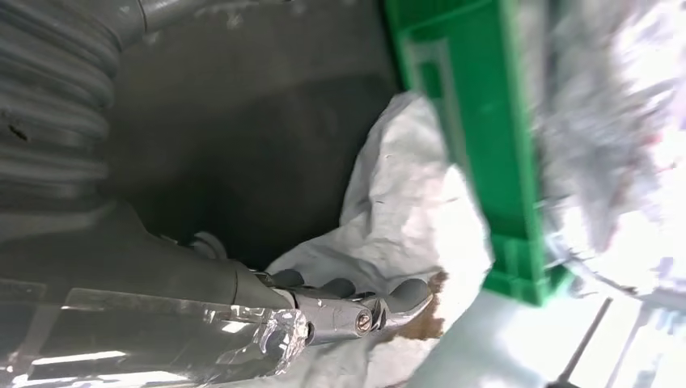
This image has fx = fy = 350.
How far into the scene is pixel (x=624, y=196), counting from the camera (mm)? 229
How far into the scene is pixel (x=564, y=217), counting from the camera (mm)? 214
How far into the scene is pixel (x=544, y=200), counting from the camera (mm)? 219
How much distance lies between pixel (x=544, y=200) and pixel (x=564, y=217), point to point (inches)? 0.6
